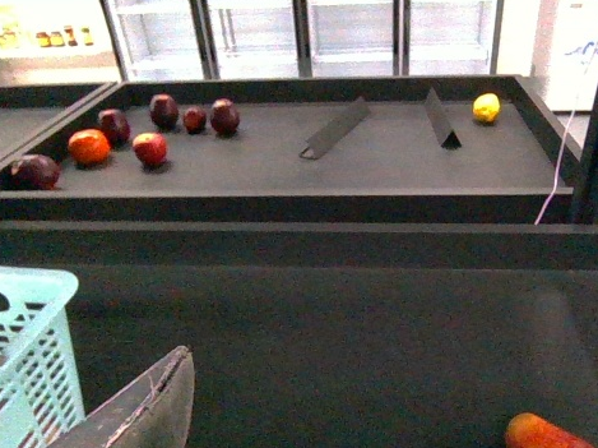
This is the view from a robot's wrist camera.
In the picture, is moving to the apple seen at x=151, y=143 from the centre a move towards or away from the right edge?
away from
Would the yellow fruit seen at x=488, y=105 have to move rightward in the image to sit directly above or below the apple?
no
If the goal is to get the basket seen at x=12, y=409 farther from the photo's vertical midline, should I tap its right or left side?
right
